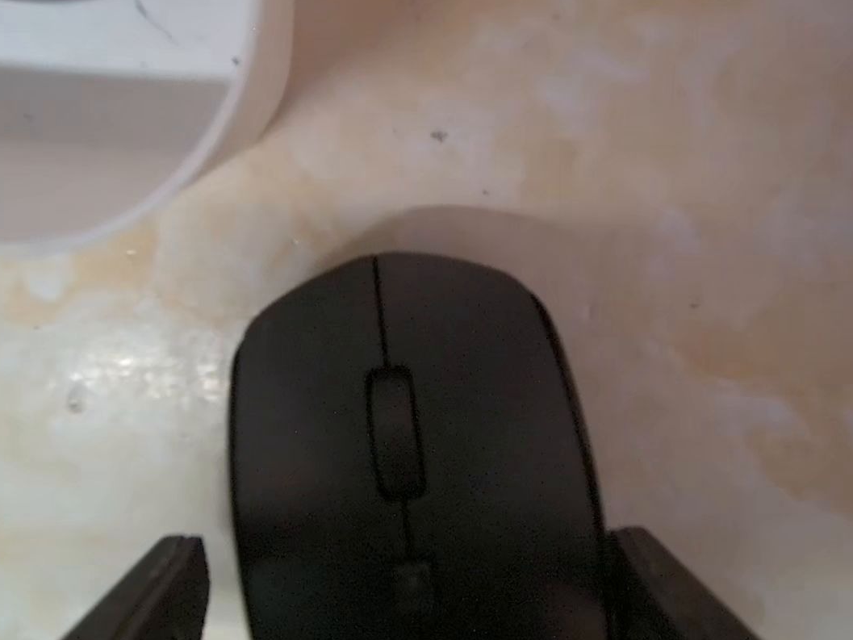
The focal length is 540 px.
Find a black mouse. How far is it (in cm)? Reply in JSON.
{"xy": [420, 541], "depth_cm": 7.9}
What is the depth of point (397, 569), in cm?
7.9
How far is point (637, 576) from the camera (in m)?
0.082
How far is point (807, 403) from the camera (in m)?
0.100
